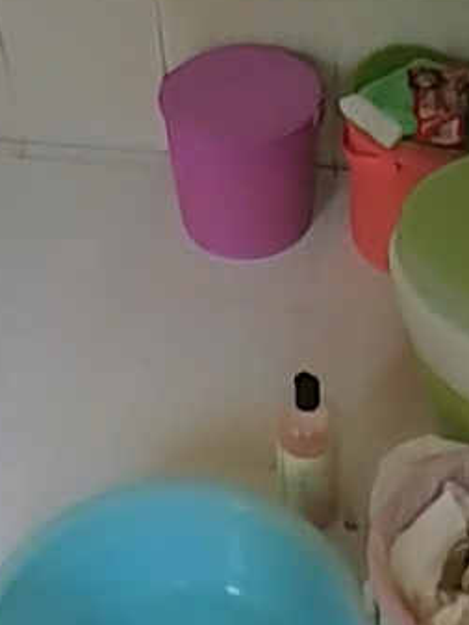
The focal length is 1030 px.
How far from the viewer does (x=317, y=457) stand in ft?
4.189

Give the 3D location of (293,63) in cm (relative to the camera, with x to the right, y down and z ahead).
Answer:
(9.8, -41.1, 168.5)

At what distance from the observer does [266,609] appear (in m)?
1.227

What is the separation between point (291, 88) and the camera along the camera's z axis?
1640 mm

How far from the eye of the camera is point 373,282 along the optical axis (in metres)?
1.649

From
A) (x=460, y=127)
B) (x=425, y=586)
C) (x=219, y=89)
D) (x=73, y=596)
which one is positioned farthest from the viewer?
(x=219, y=89)

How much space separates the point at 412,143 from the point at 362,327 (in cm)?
31.3

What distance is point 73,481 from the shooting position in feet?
5.696

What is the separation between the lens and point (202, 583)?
1243mm

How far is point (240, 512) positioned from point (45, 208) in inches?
34.22

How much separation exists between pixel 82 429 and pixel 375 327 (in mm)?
541

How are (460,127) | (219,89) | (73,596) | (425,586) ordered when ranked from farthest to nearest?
1. (219,89)
2. (460,127)
3. (73,596)
4. (425,586)

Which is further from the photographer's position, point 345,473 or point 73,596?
point 345,473

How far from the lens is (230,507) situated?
1.252 meters

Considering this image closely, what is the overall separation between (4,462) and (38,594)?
0.551 m

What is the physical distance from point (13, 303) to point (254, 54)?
0.619m

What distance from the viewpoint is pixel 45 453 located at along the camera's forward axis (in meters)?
1.772

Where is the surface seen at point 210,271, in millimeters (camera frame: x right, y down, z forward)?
(-43, -73, 1840)

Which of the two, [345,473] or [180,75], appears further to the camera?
[180,75]

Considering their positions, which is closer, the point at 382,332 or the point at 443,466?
the point at 443,466

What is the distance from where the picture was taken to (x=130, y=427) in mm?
1793

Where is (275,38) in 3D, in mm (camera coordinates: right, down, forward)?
(69, -463, 1714)

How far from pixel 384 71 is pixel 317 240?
337 millimetres
